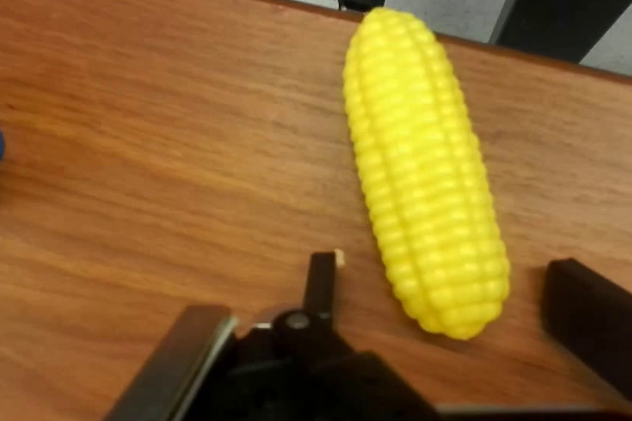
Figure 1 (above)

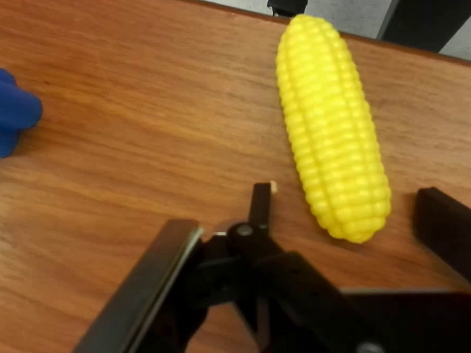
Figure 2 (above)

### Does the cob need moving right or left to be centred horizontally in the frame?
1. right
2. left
2. left

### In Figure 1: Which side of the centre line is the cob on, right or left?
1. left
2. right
2. right

